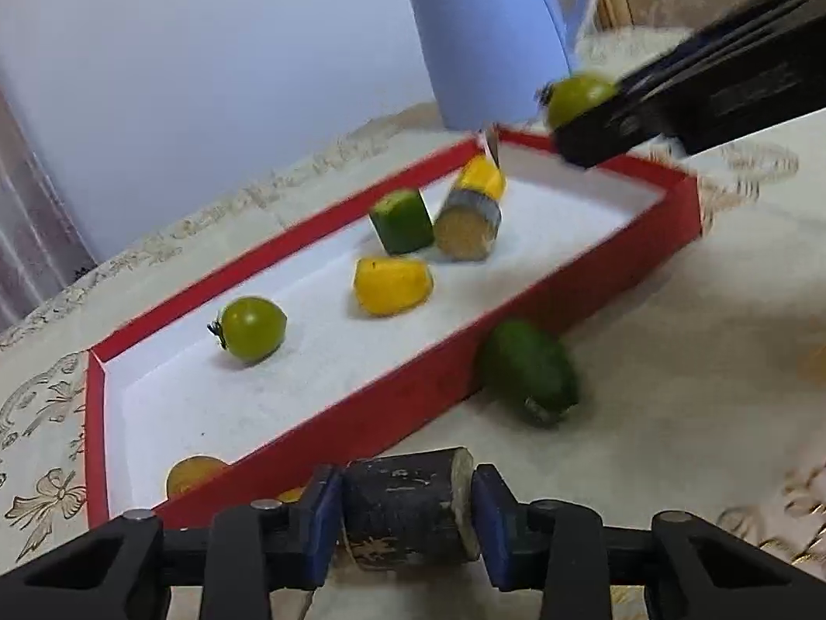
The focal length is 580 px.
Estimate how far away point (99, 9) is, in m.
0.992
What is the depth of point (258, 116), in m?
1.189
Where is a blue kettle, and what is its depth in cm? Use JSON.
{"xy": [495, 29], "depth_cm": 49.0}
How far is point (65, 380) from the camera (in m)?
0.389
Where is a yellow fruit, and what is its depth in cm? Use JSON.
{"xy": [388, 285], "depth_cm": 29.5}
